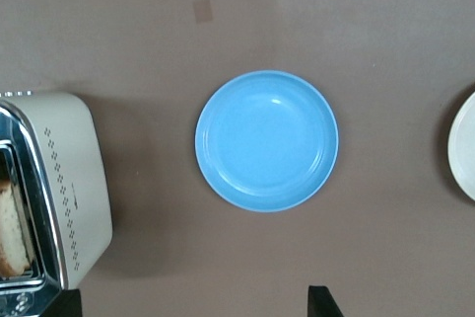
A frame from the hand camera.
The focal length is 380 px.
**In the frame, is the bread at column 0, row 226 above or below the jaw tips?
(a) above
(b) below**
a

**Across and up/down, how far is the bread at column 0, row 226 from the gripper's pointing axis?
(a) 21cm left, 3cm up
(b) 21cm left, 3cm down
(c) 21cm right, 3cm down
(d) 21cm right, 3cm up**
b

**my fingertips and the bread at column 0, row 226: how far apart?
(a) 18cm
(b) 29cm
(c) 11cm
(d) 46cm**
b

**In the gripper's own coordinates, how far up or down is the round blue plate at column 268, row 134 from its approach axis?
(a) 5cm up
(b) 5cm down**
a

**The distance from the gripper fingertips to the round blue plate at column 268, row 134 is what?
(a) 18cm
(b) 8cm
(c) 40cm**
c

